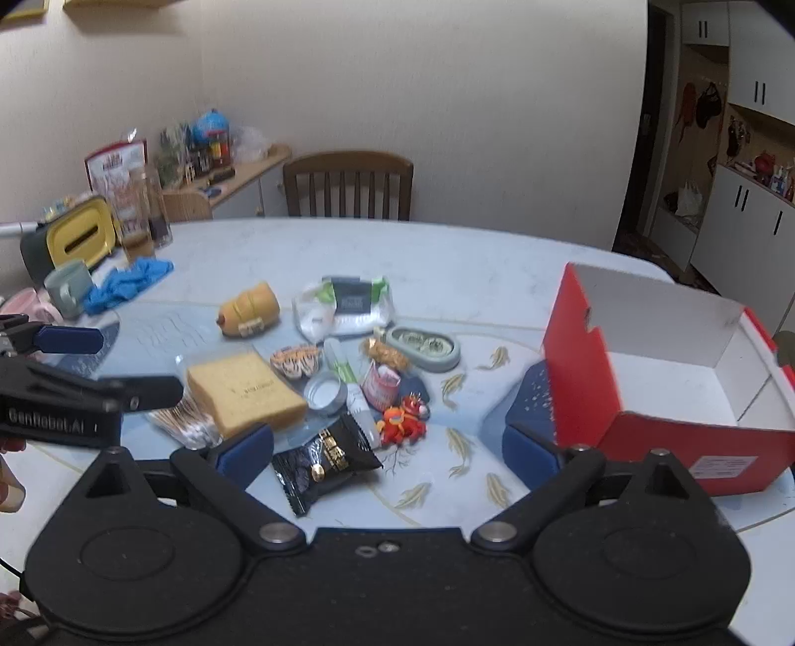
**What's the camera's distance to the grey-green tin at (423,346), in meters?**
Looks like 0.386 m.

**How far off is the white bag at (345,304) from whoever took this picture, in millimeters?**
Close to 411 mm.

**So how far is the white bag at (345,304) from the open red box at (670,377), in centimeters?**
That's roughly 40.6 cm.

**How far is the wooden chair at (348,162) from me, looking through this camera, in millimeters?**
The depth is 1147 mm.

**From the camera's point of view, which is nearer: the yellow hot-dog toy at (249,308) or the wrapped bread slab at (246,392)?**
The wrapped bread slab, it seems.

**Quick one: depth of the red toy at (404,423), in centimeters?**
Roughly 30.7 cm from the viewpoint.

